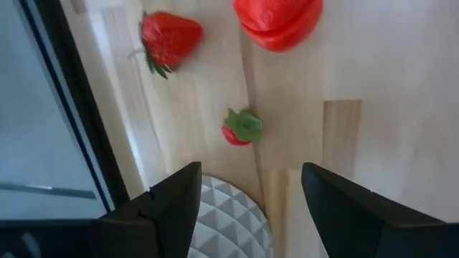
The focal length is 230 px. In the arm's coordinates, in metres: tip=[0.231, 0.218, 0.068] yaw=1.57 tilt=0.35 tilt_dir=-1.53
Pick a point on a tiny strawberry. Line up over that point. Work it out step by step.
Tiny strawberry: pixel (241, 128)
Spot straight below the gripper: (276, 128)
Error right in the picture ≈ -0.019 m
Error up in the picture ≈ 0.005 m
Picture right, in the arm's axes = (cos(yaw), sin(yaw)) = (cos(1.57), sin(1.57)) = (0.001, 1.000)
Picture up, in the arm's axes = (-sin(yaw), cos(yaw)) = (-1.000, 0.001)
Move = error right * picture right + error up * picture up = -0.019 * (0.001, 1.000) + 0.005 * (-1.000, 0.001) = (-0.005, -0.019) m
Goal = tip + move = (0.231, 0.218) + (-0.005, -0.019) = (0.226, 0.199) m
Distance to move = sqrt((-0.005)^2 + (-0.019)^2) = 0.01965 m
Already lined up (within 0.02 m)? 0.01965 < 0.02, so yes
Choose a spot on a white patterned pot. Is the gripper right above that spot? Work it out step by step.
White patterned pot: pixel (231, 220)
Spot straight below the gripper: (276, 128)
Error right in the picture ≈ -0.021 m
Error up in the picture ≈ -0.057 m
Picture right, in the arm's axes = (cos(yaw), sin(yaw)) = (cos(1.57), sin(1.57)) = (0.001, 1.000)
Picture up, in the arm's axes = (-sin(yaw), cos(yaw)) = (-1.000, 0.001)
Move = error right * picture right + error up * picture up = -0.021 * (0.001, 1.000) + (-0.057) * (-1.000, 0.001) = (0.057, -0.021) m
Goal = tip + move = (0.231, 0.218) + (0.057, -0.021) = (0.288, 0.197) m
Distance to move = sqrt(0.057^2 + (-0.021)^2) = 0.061 m
Lined up (within 0.02 m)? 0.061 >= 0.02, so no
